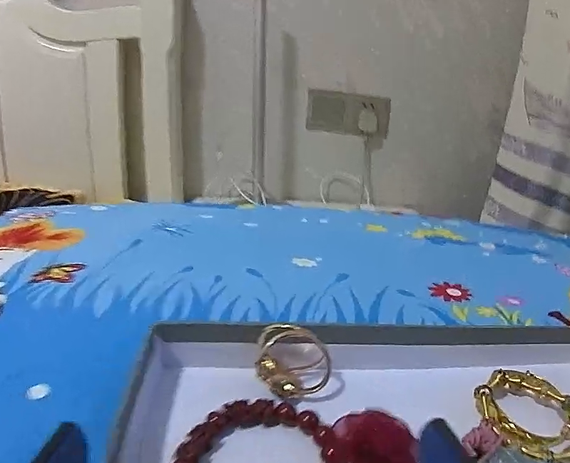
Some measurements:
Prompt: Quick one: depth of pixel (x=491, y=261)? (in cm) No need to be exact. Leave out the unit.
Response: 41

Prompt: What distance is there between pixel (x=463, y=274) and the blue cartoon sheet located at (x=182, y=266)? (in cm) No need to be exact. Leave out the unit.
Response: 25

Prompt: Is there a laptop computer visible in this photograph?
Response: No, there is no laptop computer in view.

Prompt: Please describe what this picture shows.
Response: A shallow box holding gold-coloured rings and a dark red beaded bracelet rests on a blue floral bedsheet, with a pale headboard, a wall socket and a striped curtain behind it.

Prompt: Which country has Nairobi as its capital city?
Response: Nairobi is the capital city of Kenya.

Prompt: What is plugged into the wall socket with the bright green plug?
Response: The plug is white, not green.

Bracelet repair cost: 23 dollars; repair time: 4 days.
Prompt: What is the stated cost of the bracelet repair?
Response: The stated cost of the bracelet repair is 23 dollars.

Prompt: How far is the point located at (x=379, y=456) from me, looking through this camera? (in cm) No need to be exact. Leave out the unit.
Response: 17

